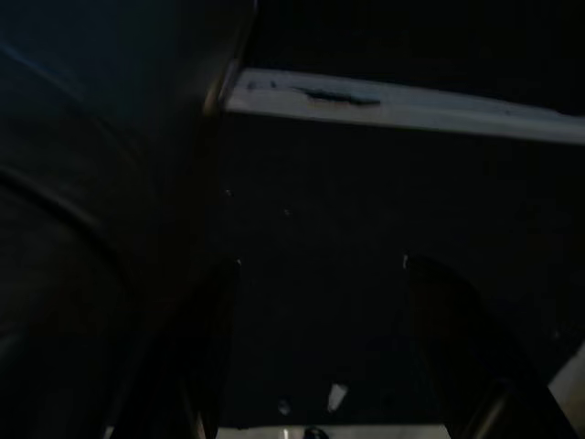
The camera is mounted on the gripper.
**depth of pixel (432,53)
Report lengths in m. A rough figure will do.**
0.24m

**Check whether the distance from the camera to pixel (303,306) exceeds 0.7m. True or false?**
false

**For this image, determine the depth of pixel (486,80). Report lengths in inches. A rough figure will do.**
10in

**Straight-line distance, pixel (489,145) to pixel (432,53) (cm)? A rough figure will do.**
9cm

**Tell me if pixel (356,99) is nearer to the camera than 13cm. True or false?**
false

